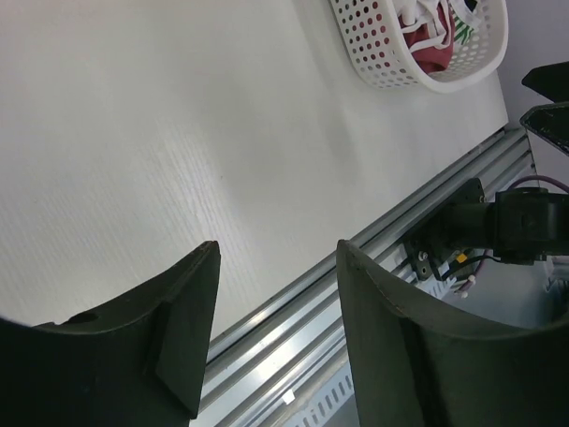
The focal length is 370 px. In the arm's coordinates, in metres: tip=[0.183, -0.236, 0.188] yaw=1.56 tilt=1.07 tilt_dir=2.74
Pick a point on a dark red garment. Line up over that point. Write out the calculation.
Dark red garment: pixel (432, 59)
Spot straight below the gripper: (154, 240)
Error right in the image ≈ 0.295 m
Error up in the image ≈ 0.203 m
Image right, in the arm's axes = (cos(yaw), sin(yaw)) = (cos(1.56), sin(1.56)) = (0.011, 1.000)
Image up, in the arm's axes = (-sin(yaw), cos(yaw)) = (-1.000, 0.011)
Move = error right × image right + error up × image up = 0.295 × (0.011, 1.000) + 0.203 × (-1.000, 0.011) = (-0.200, 0.297) m
Target = tip + move = (0.183, -0.236) + (-0.200, 0.297) = (-0.017, 0.061) m
Length of the move = √((-0.200)² + 0.297²) = 0.358 m
Lined up to begin with (within 0.02 m)? 0.358 ≥ 0.02, so no
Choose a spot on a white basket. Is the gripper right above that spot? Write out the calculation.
White basket: pixel (383, 61)
Spot straight below the gripper: (154, 240)
Error right in the image ≈ 0.212 m
Error up in the image ≈ 0.181 m
Image right, in the arm's axes = (cos(yaw), sin(yaw)) = (cos(1.56), sin(1.56)) = (0.011, 1.000)
Image up, in the arm's axes = (-sin(yaw), cos(yaw)) = (-1.000, 0.011)
Move = error right × image right + error up × image up = 0.212 × (0.011, 1.000) + 0.181 × (-1.000, 0.011) = (-0.179, 0.214) m
Target = tip + move = (0.183, -0.236) + (-0.179, 0.214) = (0.004, -0.022) m
Length of the move = √((-0.179)² + 0.214²) = 0.279 m
Lined up (within 0.02 m)? 0.279 ≥ 0.02, so no
